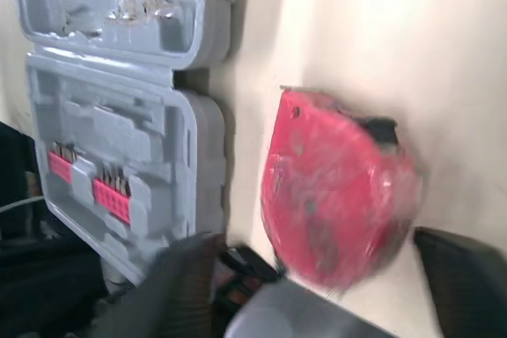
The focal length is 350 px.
How wide is the tape measure from the gripper's point of view?
roughly 5.5 centimeters
Estimate how far the case lies from the tape measure in the physical scene.
roughly 14.3 centimeters
For this image, determine the depth of the tape measure.
roughly 10.4 centimeters
